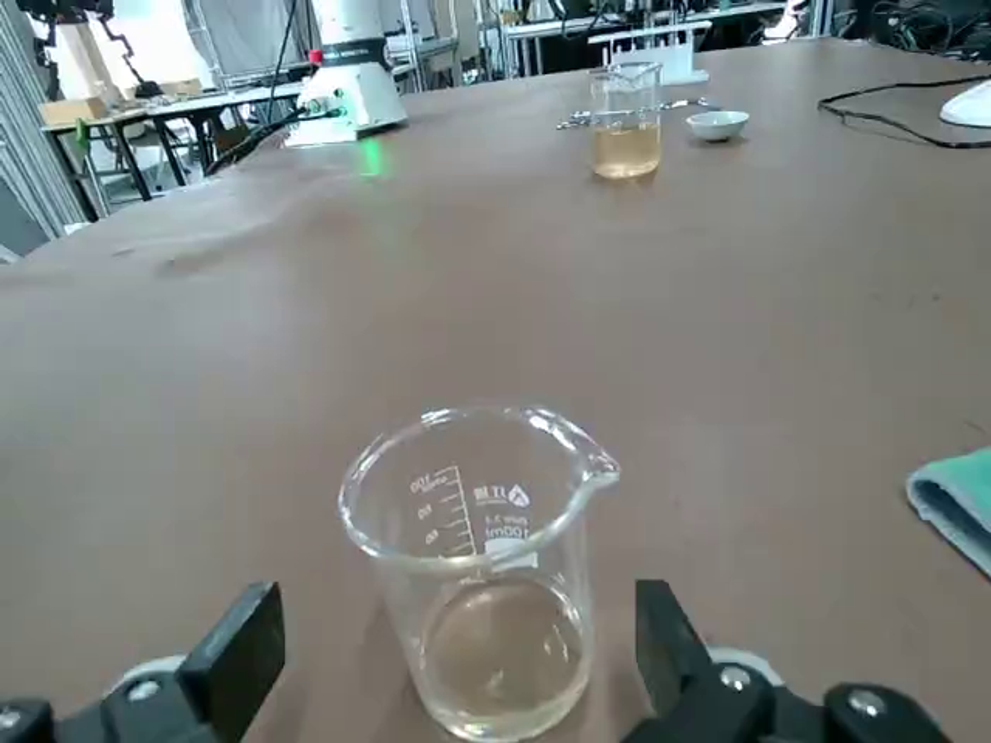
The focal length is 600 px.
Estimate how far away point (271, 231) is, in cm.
62.1
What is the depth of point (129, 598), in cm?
21.6
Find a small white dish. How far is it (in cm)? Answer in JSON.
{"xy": [709, 124], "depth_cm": 68.2}
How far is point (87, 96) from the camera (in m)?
2.872
